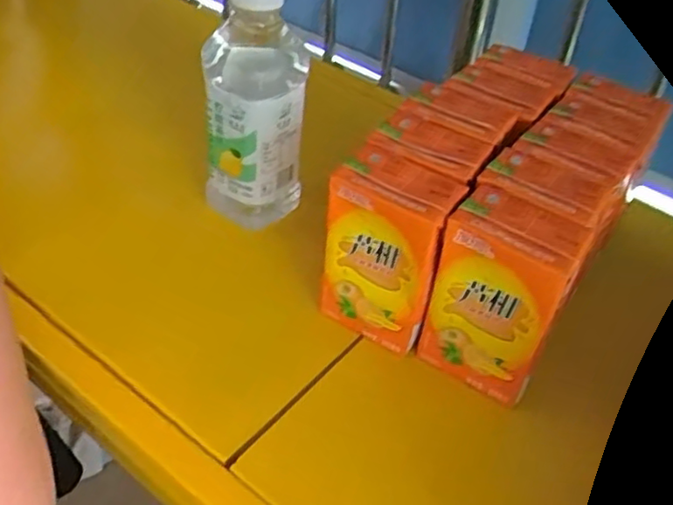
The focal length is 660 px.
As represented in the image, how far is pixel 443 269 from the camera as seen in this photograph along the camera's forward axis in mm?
348

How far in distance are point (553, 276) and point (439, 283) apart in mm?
66

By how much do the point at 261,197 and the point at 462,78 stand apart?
0.518 ft

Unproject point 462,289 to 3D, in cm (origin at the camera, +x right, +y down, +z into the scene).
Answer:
(6.7, 2.0, 34.9)

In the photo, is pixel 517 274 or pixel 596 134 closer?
pixel 517 274

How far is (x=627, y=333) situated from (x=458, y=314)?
0.947 ft

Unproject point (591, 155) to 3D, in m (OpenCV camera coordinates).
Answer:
(0.146, -0.056, 0.377)

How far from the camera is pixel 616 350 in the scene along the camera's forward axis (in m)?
0.591

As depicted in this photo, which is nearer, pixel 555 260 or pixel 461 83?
pixel 555 260

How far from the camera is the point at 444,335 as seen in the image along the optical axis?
1.235ft

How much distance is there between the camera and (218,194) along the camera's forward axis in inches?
18.82

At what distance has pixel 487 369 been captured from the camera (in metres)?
0.369

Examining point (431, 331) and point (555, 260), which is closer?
point (555, 260)

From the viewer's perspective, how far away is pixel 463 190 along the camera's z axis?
0.347 metres

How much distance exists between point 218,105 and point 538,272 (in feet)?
0.763

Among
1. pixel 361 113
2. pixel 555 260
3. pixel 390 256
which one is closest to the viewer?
pixel 555 260

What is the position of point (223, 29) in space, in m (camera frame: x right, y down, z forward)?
(-0.074, -0.147, 0.432)

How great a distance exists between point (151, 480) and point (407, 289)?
0.176 metres

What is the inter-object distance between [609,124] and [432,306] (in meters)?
0.157

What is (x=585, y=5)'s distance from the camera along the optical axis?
42.15 inches

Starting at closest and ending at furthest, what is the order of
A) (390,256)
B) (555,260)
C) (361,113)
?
(555,260) → (390,256) → (361,113)

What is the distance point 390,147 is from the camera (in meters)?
0.381

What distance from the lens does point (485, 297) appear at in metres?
0.344
